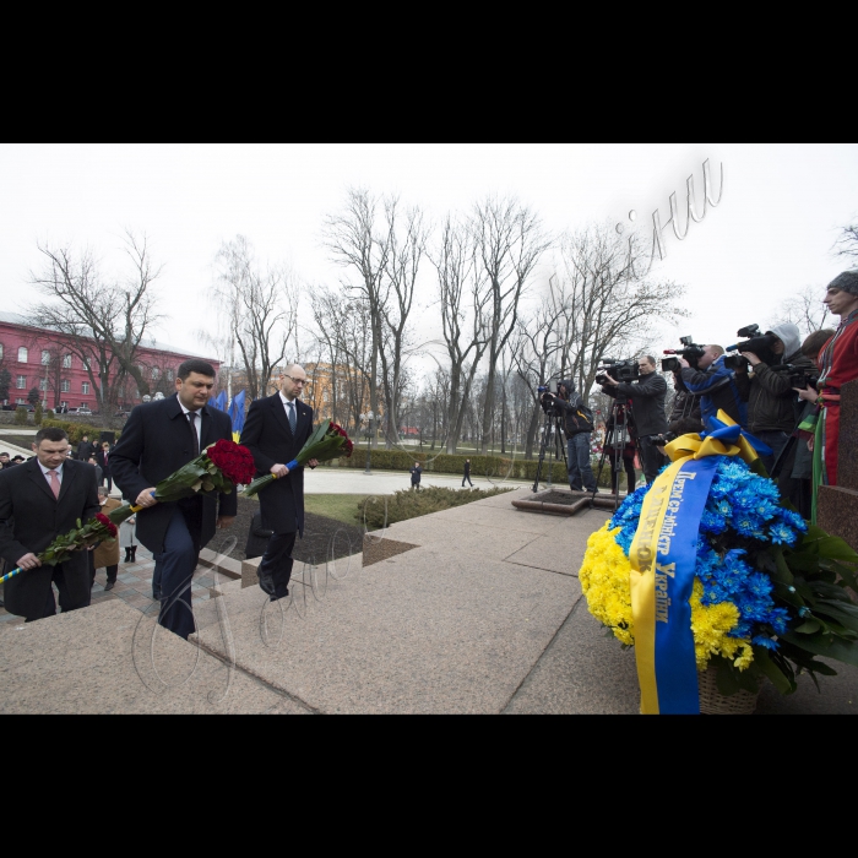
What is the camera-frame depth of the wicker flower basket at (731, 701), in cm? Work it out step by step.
Edge pixels: (699, 694), (758, 694)
Actual span across the line of sight: about 21.1 cm
Span in pixels = 758 - 699 = 59 px
Focal length: about 470 px
Distance from the camera = focal length * actual span / span in pixels = 470 * 21.1 / 59 = 168.1 cm
